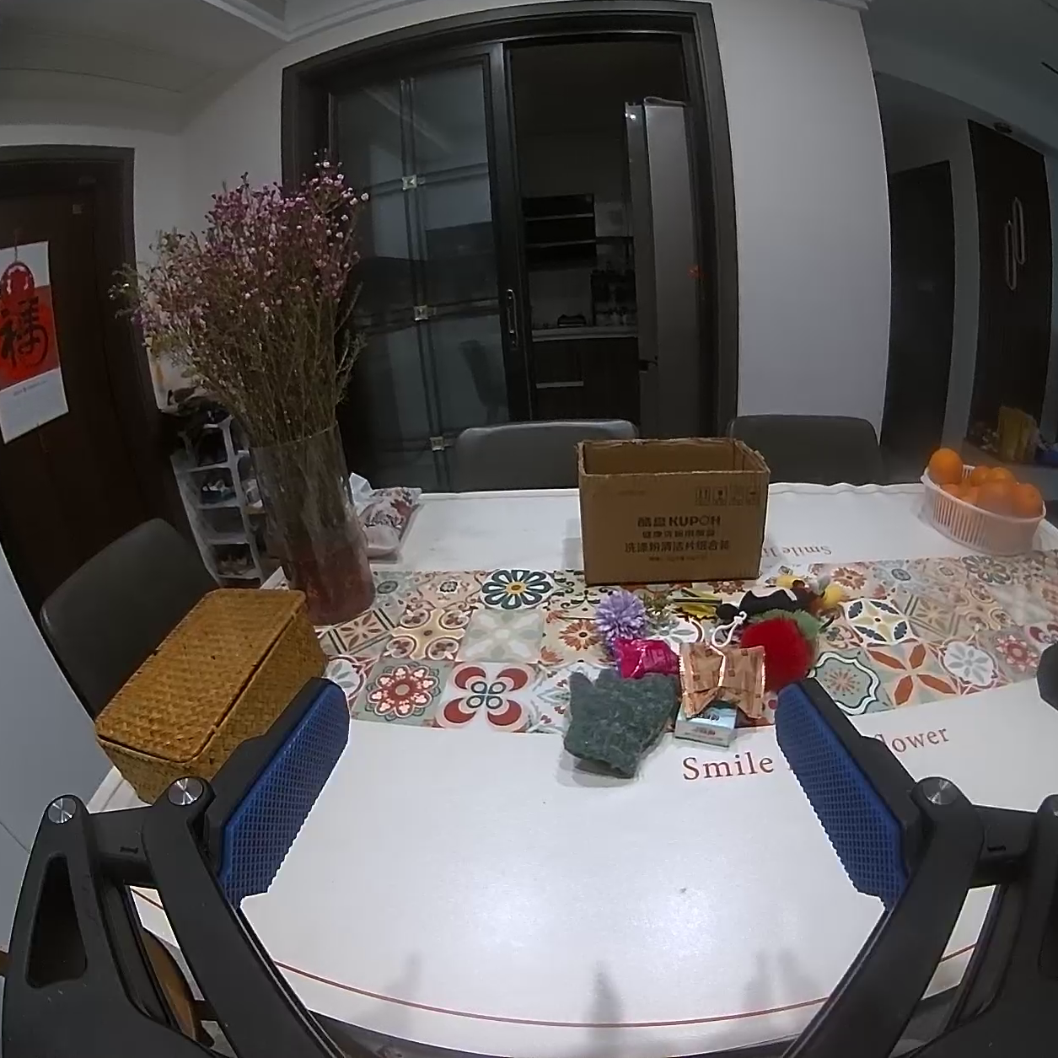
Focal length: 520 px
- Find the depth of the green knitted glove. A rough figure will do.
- about 413 mm
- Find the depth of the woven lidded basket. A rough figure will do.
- about 373 mm
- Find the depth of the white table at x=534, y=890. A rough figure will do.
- about 311 mm
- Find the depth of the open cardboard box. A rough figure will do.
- about 608 mm
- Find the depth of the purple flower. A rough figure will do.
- about 533 mm
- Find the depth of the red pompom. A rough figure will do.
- about 460 mm
